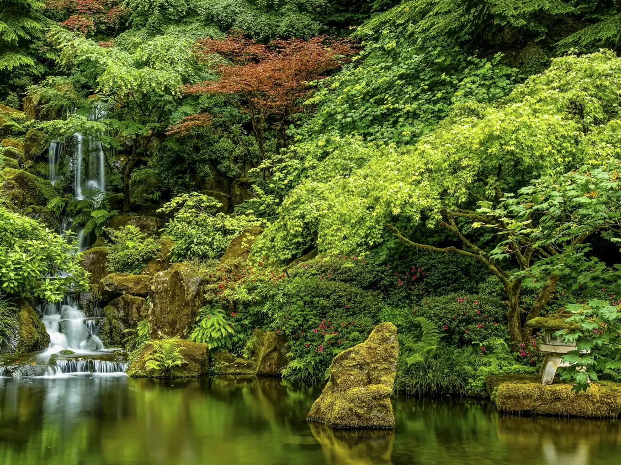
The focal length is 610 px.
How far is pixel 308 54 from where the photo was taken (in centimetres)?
1771

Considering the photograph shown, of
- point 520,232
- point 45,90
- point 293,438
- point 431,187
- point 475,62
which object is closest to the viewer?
point 520,232

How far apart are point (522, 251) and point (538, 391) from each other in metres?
2.62

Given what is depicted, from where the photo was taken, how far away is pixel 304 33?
21.1 m

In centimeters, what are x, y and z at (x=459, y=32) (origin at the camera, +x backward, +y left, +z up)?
(-1411, -341, 457)

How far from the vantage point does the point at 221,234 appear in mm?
16582

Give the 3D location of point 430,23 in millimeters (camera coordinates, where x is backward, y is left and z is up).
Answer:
(-14378, -2786, 4872)

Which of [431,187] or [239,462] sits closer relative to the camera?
[239,462]

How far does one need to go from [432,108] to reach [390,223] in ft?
12.4

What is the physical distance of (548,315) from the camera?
407 inches

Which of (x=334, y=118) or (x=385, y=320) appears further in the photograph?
(x=334, y=118)

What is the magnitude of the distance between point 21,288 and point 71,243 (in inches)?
107

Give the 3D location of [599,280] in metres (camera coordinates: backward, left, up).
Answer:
(-5.13, -2.39, -0.40)

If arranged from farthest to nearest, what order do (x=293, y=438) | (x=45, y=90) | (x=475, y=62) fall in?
(x=45, y=90) > (x=475, y=62) > (x=293, y=438)

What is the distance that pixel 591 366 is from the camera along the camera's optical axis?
4.71m

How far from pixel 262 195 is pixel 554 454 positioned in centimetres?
1091

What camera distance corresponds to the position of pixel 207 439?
789 cm

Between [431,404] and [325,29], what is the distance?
1563 cm

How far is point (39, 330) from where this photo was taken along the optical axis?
563 inches

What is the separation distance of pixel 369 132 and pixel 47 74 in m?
17.4

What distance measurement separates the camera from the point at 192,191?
19.8 m

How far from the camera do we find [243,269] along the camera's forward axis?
1418cm

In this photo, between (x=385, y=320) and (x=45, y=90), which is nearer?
(x=385, y=320)
